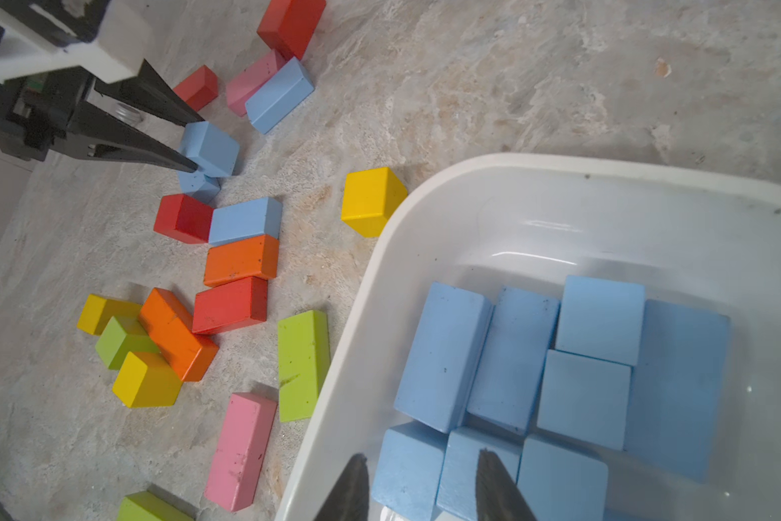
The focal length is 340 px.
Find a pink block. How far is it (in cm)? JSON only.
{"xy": [247, 424], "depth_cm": 21.9}
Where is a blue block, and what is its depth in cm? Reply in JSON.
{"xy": [454, 320], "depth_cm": 16.2}
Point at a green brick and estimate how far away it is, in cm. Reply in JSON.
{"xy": [304, 333], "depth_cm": 21.9}
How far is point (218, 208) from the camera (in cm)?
28.5
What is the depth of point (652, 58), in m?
0.188
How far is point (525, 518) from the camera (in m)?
0.068
